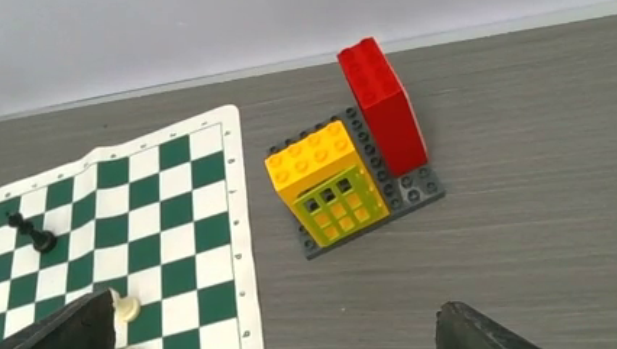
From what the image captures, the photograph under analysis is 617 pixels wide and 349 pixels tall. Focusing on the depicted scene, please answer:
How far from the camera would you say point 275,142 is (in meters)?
0.623

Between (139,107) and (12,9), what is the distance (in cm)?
16.5

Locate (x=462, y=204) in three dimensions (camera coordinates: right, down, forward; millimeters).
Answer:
(125, 26, 518)

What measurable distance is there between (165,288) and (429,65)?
32.4cm

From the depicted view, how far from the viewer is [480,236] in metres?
0.497

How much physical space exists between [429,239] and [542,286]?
3.69 inches

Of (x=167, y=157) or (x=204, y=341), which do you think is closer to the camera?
(x=204, y=341)

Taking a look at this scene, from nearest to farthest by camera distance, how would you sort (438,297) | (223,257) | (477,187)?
(438,297)
(477,187)
(223,257)

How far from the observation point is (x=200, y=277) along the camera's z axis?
1.852ft

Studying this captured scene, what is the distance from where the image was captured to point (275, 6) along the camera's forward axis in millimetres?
635

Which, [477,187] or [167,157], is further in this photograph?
[167,157]

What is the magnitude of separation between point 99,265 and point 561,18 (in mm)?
494

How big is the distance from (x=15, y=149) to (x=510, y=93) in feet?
1.887

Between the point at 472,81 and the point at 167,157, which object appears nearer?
the point at 472,81

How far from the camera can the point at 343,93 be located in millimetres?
626

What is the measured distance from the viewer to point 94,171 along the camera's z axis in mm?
689

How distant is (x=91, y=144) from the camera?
717mm

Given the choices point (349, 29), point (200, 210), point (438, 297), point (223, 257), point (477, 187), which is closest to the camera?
point (438, 297)

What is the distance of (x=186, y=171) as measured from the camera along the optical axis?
64.2 centimetres

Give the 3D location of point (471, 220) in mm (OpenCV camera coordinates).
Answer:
(130, 38, 508)

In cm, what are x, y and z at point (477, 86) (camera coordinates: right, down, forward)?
(15.0, -7.7, 57.8)

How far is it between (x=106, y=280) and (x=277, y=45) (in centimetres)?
30.0

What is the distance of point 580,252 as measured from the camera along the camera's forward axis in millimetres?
465
